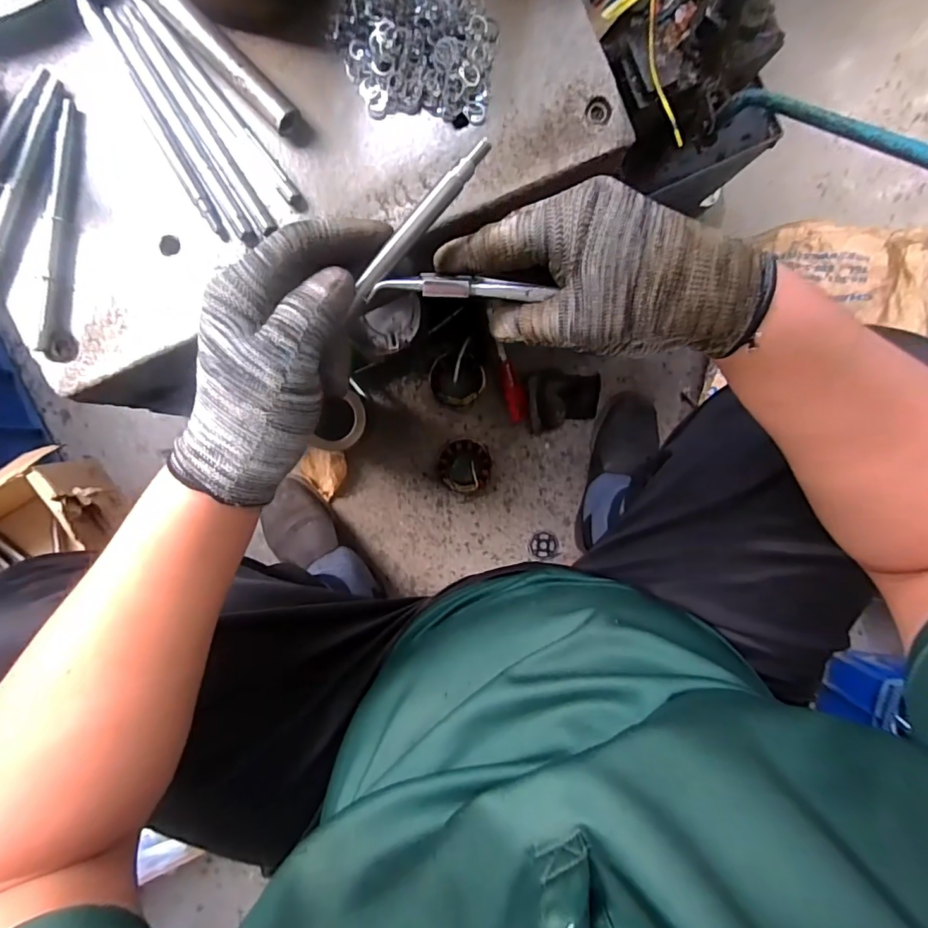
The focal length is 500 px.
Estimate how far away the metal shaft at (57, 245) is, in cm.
33.3
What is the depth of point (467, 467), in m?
0.783
